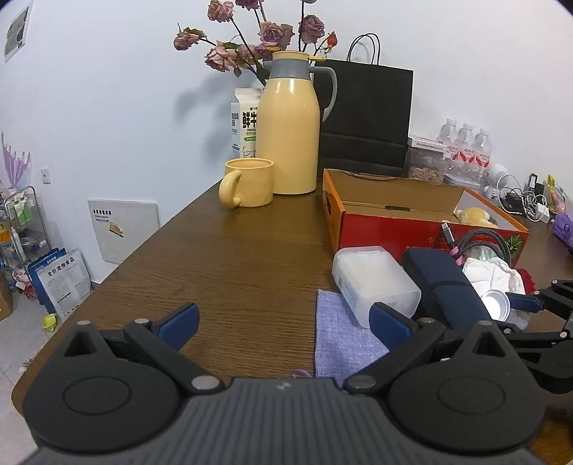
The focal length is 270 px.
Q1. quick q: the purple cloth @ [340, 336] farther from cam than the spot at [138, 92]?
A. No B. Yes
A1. A. No

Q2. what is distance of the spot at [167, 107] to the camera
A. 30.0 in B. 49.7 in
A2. A. 30.0 in

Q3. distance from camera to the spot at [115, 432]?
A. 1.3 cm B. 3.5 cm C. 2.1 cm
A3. B. 3.5 cm

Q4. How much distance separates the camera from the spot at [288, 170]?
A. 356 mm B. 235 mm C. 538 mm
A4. C. 538 mm

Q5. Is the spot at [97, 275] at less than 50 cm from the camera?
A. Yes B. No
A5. B. No

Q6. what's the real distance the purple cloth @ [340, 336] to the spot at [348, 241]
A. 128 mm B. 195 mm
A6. A. 128 mm

